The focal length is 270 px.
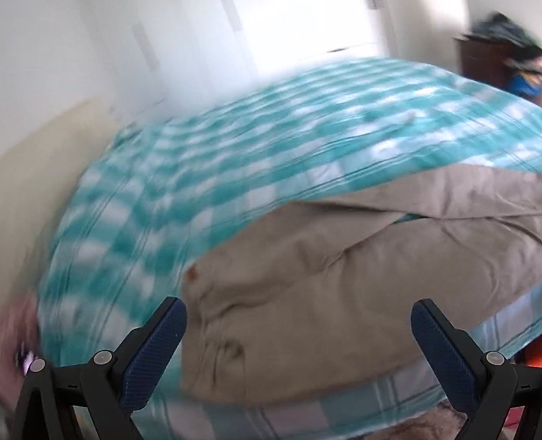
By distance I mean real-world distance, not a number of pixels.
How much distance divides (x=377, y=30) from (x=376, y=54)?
398 mm

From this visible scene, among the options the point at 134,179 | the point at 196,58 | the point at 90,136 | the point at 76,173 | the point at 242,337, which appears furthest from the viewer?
the point at 196,58

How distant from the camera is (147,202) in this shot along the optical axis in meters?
0.85

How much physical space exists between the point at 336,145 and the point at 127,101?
218.9cm

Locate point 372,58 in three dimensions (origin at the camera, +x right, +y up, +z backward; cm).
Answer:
(65.6, 109.8, -150.0)

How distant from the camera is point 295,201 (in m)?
0.58

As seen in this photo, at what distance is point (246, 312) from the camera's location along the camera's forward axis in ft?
1.37

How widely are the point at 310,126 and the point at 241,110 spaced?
2.005 ft

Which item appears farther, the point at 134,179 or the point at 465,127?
the point at 134,179

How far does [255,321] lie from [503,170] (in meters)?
0.61

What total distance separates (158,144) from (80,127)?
0.50 m

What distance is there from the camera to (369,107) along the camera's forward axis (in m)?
0.89

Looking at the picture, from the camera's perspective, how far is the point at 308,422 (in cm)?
28.5

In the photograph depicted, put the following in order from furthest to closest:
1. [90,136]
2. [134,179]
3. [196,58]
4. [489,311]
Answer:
[196,58] → [90,136] → [134,179] → [489,311]

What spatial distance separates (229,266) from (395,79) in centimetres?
111.9

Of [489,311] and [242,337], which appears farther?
[242,337]

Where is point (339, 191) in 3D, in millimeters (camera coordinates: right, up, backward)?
(155, 66, -599)

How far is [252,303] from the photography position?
1.418 ft

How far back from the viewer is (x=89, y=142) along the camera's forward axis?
1155 millimetres

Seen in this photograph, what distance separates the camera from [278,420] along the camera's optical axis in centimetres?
29.0

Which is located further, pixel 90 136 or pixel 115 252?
pixel 90 136

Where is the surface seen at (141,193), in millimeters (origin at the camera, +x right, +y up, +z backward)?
(-437, 88, -833)

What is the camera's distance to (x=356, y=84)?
112.3 cm
